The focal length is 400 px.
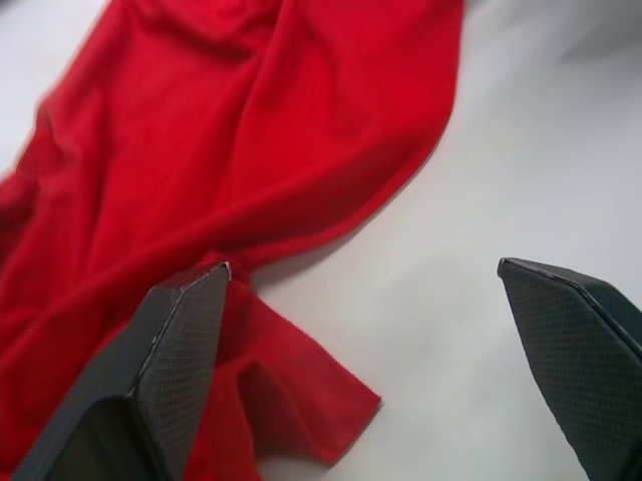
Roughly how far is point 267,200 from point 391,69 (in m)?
0.095

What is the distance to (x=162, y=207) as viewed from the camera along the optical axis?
0.191 meters

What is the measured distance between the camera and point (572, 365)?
0.072m

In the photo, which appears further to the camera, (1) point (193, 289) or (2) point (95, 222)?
(2) point (95, 222)

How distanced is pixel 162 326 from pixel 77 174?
16.4 centimetres

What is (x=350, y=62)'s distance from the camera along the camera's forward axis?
19.9 centimetres

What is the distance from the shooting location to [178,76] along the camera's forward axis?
0.236m

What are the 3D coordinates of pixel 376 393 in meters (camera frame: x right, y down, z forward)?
(0.019, 0.052, 0.134)

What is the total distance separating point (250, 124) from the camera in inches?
7.91

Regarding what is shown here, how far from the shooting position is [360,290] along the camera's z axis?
0.154 metres

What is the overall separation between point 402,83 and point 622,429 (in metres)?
0.167

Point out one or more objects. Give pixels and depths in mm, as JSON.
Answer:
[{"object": "red cloth", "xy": [220, 150], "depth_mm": 200}]

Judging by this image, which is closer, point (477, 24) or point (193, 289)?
point (193, 289)

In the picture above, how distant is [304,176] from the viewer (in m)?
0.167

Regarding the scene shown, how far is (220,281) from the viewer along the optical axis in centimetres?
9.3

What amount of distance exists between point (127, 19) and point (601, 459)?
1.044 ft

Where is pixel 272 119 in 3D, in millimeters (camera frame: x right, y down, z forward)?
(-25, -62, 202)
